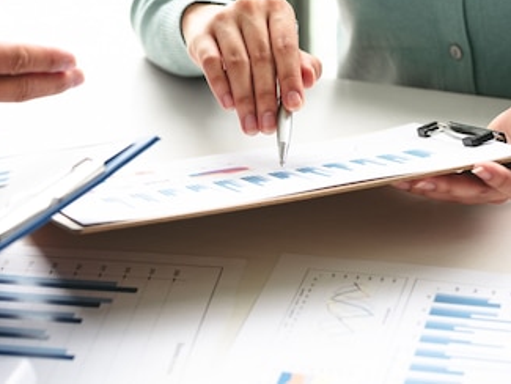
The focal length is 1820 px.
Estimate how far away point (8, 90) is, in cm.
112.4
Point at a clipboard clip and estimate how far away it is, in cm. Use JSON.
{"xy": [40, 200], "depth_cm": 106.7}
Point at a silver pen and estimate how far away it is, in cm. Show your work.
Pixel: (283, 131)
Edge pixels: (282, 166), (283, 104)
Apparent size = √((283 - 282)² + (166 - 104)²) = 62 px
Physical size ≈ 4.2 cm
Distance from the camera = focal length × physical size / apparent size = 1820 × 4.2 / 62 = 123.3 cm
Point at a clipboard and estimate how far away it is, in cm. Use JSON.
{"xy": [288, 178], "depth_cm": 118.0}
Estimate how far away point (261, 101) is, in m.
1.260
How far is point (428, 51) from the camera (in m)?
1.538
